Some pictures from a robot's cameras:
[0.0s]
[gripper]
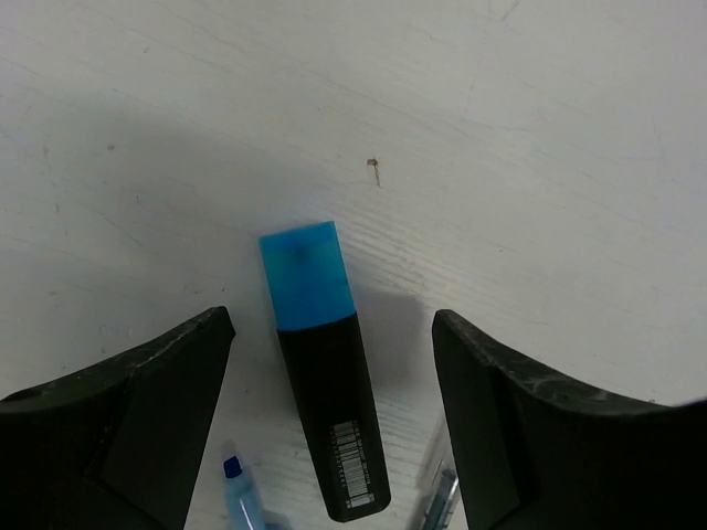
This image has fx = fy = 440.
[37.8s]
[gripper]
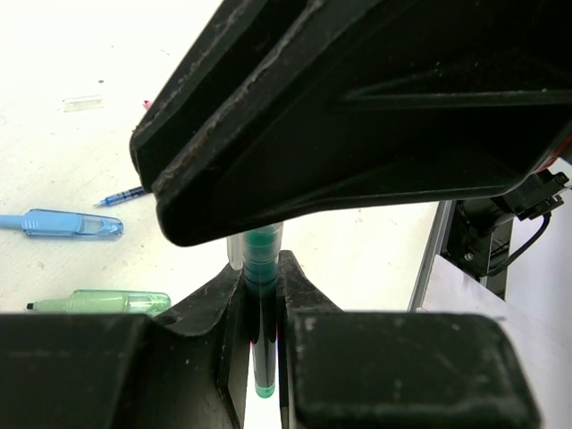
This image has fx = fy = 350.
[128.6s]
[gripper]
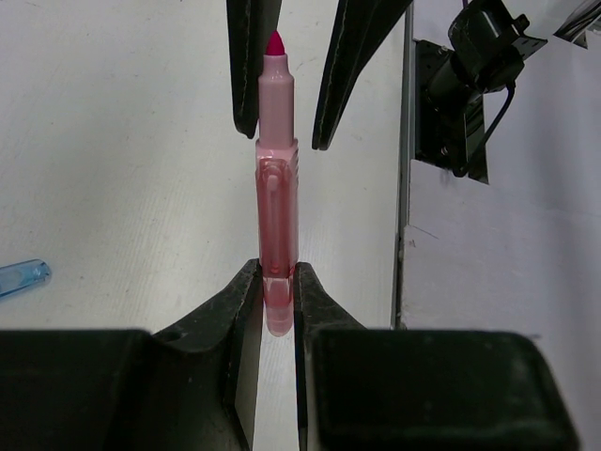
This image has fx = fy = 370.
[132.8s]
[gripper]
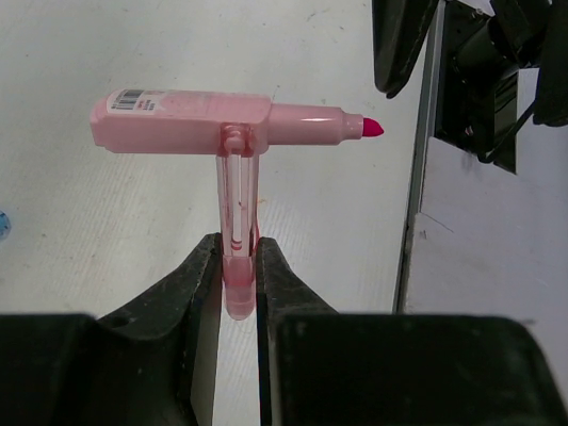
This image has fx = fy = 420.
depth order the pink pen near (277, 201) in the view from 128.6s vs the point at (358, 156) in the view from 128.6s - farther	the point at (358, 156) in the view from 128.6s
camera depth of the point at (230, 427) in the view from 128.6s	7.5 cm
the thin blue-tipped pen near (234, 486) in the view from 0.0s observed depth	14.8 cm
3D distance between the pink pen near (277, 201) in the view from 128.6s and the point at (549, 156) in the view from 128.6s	58.3 cm
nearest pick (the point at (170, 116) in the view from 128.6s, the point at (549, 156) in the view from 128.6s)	the point at (170, 116) in the view from 128.6s
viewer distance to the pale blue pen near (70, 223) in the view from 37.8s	33.4 cm
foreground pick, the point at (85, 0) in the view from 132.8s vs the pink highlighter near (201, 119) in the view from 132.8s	the pink highlighter near (201, 119) in the view from 132.8s
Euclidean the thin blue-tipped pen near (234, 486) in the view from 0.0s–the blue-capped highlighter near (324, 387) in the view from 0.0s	4.8 cm
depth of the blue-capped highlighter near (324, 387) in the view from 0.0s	14.4 cm
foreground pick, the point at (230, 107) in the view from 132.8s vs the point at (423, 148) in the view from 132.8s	the point at (230, 107) in the view from 132.8s
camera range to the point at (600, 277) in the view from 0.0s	17.1 cm
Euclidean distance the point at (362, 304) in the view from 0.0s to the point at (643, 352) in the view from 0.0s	12.0 cm
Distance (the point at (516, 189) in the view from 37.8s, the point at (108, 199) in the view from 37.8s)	48.4 cm
